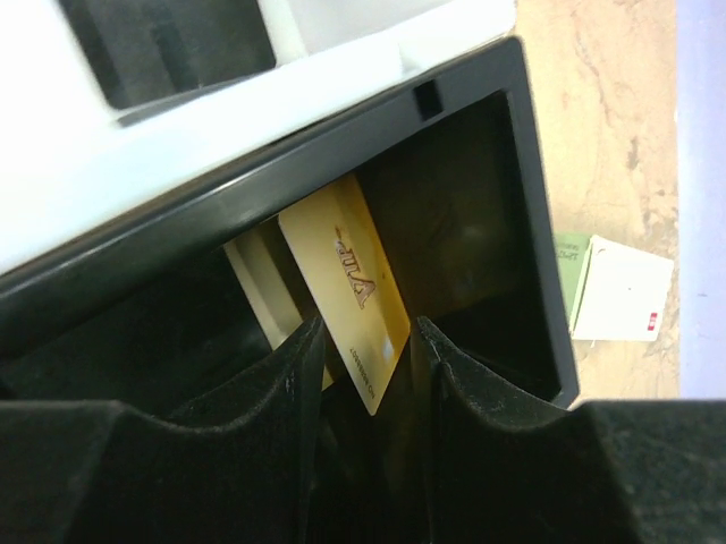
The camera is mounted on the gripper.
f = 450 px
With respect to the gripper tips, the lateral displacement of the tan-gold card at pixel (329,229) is 1.3 cm left.
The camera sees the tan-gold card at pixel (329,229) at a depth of 15.8 cm.
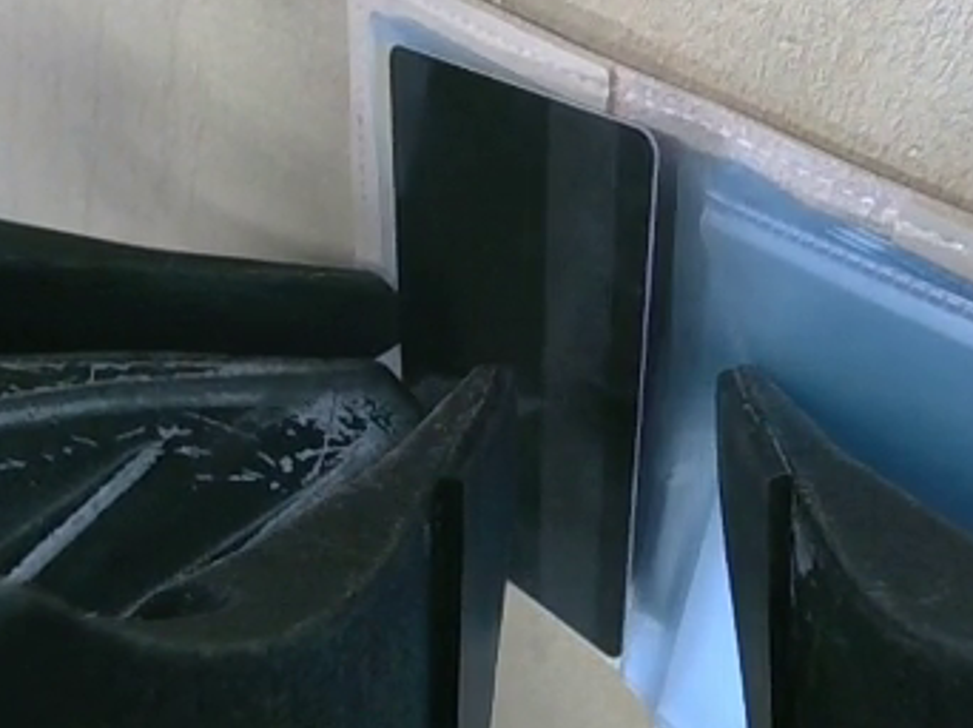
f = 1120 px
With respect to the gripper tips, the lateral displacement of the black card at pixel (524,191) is 1.3 cm left.
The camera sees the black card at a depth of 16.0 cm.
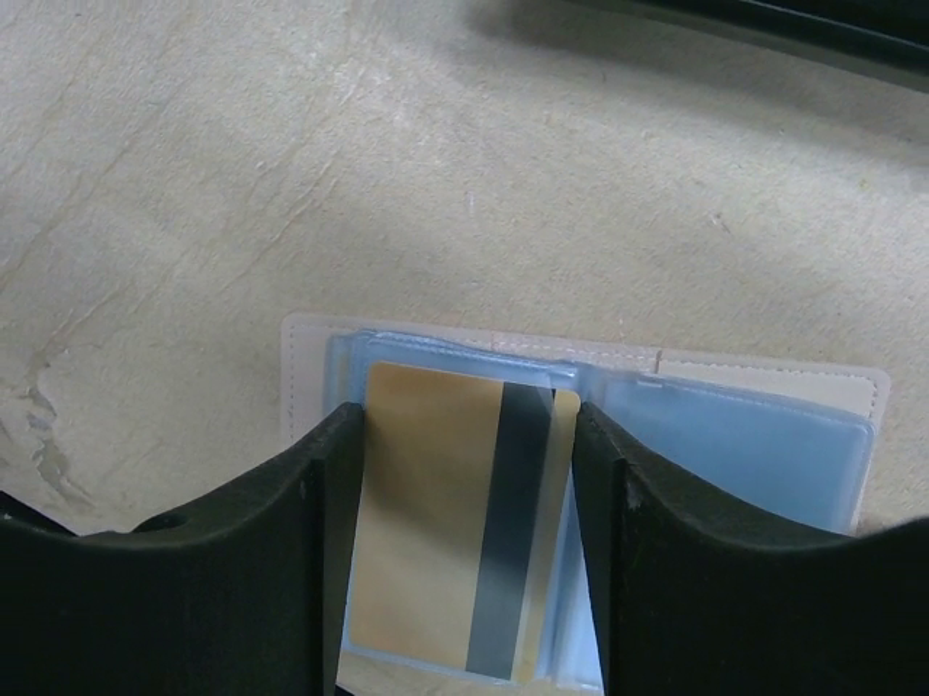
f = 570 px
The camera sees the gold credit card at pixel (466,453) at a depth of 14.5 cm.
